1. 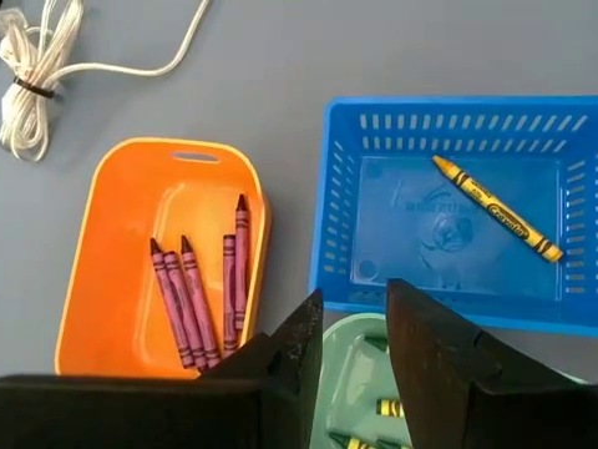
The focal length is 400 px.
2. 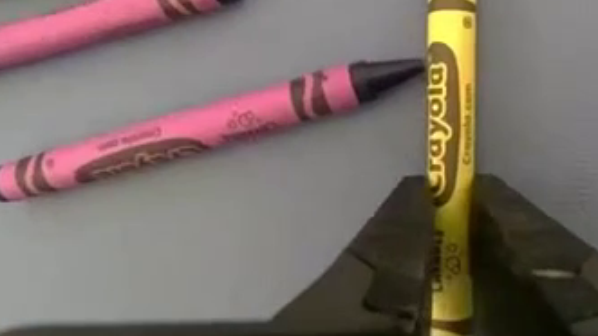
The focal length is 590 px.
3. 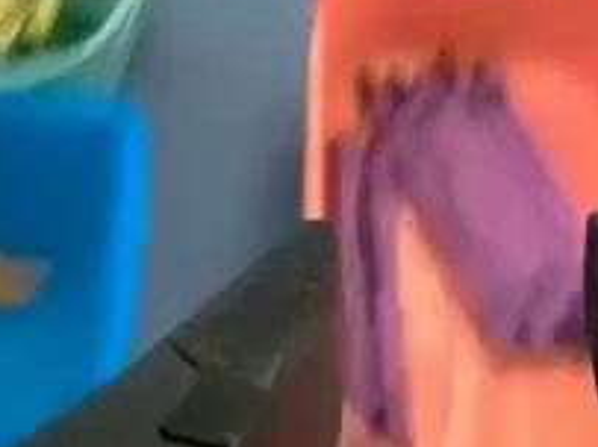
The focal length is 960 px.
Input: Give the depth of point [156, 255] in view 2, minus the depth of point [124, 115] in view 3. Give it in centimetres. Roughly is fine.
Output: -6
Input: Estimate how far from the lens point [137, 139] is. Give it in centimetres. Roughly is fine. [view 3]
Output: 19
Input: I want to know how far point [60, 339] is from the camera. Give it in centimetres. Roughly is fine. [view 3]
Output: 22
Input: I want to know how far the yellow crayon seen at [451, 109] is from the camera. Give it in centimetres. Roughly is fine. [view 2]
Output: 10
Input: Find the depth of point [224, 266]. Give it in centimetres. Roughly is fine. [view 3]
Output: 24
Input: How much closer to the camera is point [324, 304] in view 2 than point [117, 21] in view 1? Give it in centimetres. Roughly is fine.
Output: 26
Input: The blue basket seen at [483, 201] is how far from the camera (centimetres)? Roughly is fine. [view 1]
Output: 24
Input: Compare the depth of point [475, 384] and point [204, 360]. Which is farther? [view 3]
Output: point [475, 384]
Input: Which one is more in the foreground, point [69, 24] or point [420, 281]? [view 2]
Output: point [420, 281]
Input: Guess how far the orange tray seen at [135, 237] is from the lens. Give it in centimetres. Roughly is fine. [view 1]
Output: 27
